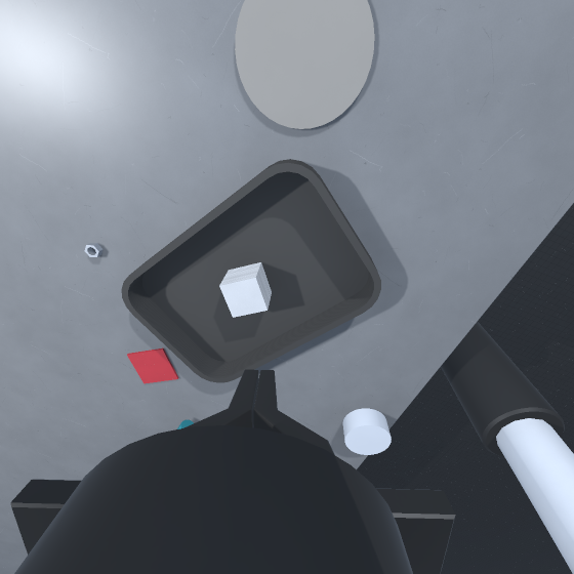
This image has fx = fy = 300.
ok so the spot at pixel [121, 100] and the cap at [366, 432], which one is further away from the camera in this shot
the cap at [366, 432]

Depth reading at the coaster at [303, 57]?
0.220 m

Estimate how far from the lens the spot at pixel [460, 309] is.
0.311 m

